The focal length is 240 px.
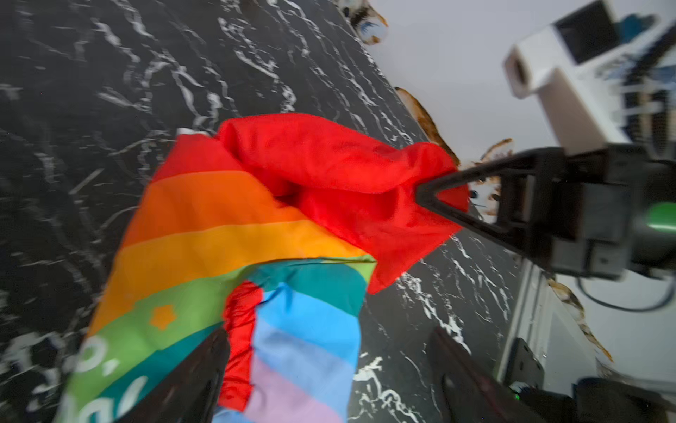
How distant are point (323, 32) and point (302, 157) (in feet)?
1.233

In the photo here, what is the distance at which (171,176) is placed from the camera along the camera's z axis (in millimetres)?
175

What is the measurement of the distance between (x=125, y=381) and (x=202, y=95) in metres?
0.261

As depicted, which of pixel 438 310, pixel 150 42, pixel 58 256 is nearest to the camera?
pixel 58 256

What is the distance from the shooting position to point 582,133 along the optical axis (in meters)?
0.131

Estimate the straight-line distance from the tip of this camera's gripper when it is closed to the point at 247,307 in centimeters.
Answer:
10.2

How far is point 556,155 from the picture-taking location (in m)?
0.135

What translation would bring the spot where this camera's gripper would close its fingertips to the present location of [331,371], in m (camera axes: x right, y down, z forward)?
(0.000, 0.075, 0.096)

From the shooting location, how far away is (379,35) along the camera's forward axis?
0.515 metres

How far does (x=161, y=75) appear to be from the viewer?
0.858 ft

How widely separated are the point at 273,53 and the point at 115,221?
0.291 m

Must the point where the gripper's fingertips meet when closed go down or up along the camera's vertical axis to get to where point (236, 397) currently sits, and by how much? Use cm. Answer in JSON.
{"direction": "down", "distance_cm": 6.7}

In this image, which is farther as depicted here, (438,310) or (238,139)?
(438,310)

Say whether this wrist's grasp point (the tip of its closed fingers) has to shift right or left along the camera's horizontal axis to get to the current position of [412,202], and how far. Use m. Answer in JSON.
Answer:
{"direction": "right", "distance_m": 0.061}

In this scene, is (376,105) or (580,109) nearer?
(580,109)

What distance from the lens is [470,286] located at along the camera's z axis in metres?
0.395

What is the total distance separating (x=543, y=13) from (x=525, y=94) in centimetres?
34.7

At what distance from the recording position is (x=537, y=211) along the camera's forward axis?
5.45 inches

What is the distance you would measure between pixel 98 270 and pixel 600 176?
13.12 inches

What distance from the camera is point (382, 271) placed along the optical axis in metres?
0.228

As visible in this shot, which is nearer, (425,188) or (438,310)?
(425,188)

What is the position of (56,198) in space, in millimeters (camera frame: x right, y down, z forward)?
(-219, -6, 187)

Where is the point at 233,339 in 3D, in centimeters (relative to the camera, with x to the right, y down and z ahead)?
(-6.8, 8.6, 16.4)

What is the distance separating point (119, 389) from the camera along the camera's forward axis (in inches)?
6.10

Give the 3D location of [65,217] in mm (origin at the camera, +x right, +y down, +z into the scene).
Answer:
(-210, 8, 186)

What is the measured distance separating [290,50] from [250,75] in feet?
0.317

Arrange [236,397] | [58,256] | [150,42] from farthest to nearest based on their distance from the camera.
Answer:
1. [150,42]
2. [58,256]
3. [236,397]
